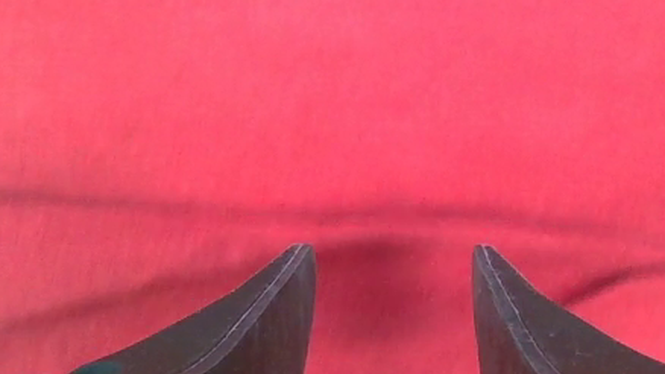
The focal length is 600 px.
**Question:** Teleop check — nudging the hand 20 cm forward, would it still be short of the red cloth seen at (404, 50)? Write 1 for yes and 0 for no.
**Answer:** 0

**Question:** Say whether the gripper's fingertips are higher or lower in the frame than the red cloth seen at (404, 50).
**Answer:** lower

